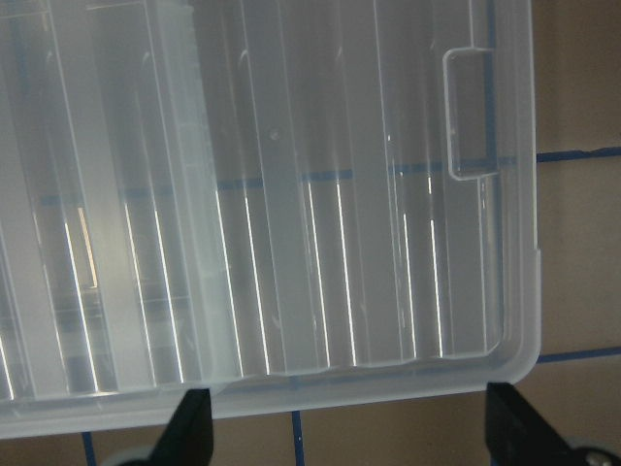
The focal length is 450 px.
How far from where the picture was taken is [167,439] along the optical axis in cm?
11.4

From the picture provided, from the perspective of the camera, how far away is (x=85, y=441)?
528 millimetres

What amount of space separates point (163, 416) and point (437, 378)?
0.674 feet

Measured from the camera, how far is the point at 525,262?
0.317m

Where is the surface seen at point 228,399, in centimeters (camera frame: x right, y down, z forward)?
(-6.4, 12.7, 34.5)

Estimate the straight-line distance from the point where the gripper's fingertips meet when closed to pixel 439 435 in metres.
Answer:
0.459

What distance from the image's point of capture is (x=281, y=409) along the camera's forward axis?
340mm

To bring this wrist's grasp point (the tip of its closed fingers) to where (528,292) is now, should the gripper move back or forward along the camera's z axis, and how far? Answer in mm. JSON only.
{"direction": "forward", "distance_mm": 160}

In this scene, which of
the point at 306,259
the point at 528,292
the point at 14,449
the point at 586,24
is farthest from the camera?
the point at 14,449

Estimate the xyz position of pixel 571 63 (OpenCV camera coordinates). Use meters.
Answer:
(0.281, -0.184, 0.487)

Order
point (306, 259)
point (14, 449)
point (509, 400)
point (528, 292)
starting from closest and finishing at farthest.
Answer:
point (509, 400) < point (528, 292) < point (306, 259) < point (14, 449)

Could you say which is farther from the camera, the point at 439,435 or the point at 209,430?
the point at 439,435

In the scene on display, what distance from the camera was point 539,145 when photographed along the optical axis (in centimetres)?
50.0

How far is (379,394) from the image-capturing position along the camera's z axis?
0.336 meters

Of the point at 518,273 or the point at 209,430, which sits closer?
the point at 209,430

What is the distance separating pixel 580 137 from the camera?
501 mm

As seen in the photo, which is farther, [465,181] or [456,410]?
[456,410]

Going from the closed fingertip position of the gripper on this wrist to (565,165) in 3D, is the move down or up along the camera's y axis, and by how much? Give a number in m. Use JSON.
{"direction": "up", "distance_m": 0.133}

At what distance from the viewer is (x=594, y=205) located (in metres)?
0.514

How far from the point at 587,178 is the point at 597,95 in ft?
0.296

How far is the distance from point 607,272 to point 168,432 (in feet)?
1.849

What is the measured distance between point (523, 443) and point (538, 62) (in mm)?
476

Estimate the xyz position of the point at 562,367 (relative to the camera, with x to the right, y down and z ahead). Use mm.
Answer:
(303, 163, 546)

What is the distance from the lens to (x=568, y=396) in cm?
55.3

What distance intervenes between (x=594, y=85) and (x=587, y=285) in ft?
0.746

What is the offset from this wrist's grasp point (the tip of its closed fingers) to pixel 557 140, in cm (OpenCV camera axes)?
(26.0, -16.1, 34.0)

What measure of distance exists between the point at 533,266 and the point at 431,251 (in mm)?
80
